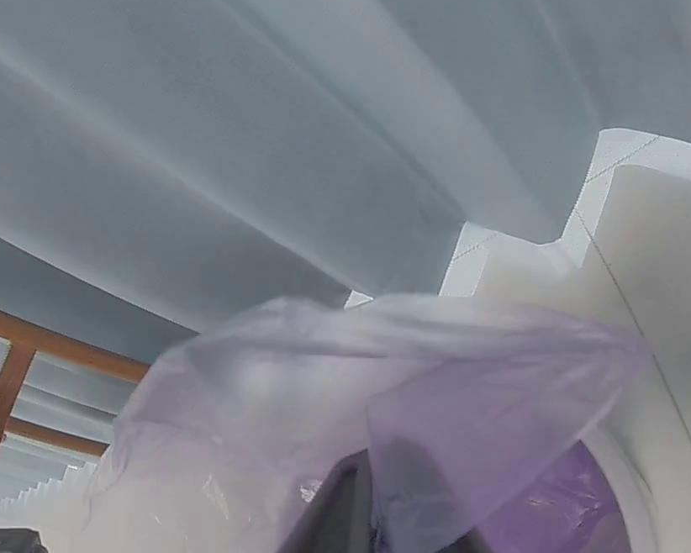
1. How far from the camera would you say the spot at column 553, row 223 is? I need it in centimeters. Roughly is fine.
41 cm
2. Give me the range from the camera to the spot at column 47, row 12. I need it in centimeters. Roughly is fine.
23 cm
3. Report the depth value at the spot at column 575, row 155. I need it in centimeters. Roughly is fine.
38 cm
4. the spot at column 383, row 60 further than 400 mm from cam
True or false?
False
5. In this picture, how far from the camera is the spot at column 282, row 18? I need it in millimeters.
281 mm
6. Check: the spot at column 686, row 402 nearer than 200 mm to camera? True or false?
False
